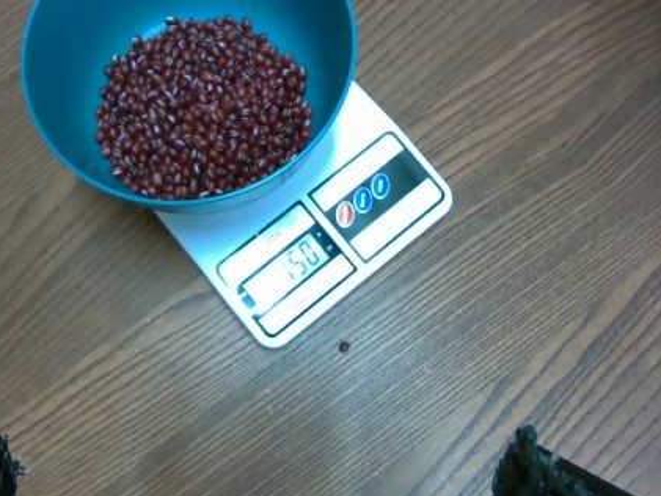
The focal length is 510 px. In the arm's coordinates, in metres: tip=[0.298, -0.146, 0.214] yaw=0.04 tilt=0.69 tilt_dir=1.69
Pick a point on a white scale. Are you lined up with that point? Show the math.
White scale: pixel (286, 251)
Where the gripper would land, going straight down: (283, 422)
Offset right in the image ≈ 0.003 m
Offset up in the image ≈ 0.101 m
Image right, in the arm's axes = (cos(yaw), sin(yaw)) = (cos(0.04), sin(0.04)) = (0.999, 0.040)
Image up, in the arm's axes = (-sin(yaw), cos(yaw)) = (-0.040, 0.999)
Move = offset right · image right + offset up · image up = 0.003 · (0.999, 0.040) + 0.101 · (-0.040, 0.999) = (-0.001, 0.101) m
New position = tip + move = (0.298, -0.146) + (-0.001, 0.101) = (0.297, -0.045) m
Distance to move = √((-0.001)² + 0.101²) = 0.101 m
Lined up (within 0.02 m)? 0.101 ≥ 0.02, so no
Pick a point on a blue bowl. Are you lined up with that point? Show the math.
Blue bowl: pixel (80, 30)
Where the gripper would land, going straight down: (283, 422)
Offset right in the image ≈ -0.112 m
Offset up in the image ≈ 0.217 m
Image right, in the arm's axes = (cos(yaw), sin(yaw)) = (cos(0.04), sin(0.04)) = (0.999, 0.040)
Image up, in the arm's axes = (-sin(yaw), cos(yaw)) = (-0.040, 0.999)
Move = offset right · image right + offset up · image up = -0.112 · (0.999, 0.040) + 0.217 · (-0.040, 0.999) = (-0.121, 0.212) m
New position = tip + move = (0.298, -0.146) + (-0.121, 0.212) = (0.177, 0.066) m
Distance to move = √((-0.121)² + 0.212²) = 0.244 m
Lined up (within 0.02 m)? 0.244 ≥ 0.02, so no
